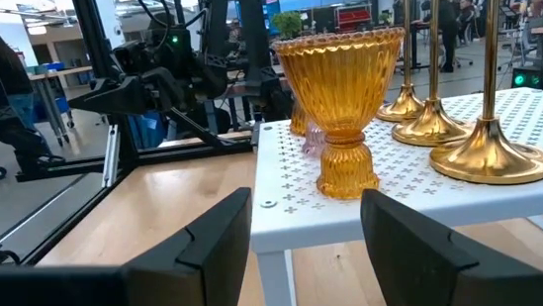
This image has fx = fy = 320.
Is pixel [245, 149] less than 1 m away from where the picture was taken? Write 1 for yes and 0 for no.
1

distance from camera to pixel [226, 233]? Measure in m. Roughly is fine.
approximately 0.07 m

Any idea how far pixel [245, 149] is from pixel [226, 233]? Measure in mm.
approximately 697 mm

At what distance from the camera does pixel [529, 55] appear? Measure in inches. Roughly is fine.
approximately 141 in

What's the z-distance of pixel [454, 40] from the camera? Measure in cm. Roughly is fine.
approximately 498 cm

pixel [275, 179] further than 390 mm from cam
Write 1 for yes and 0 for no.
0

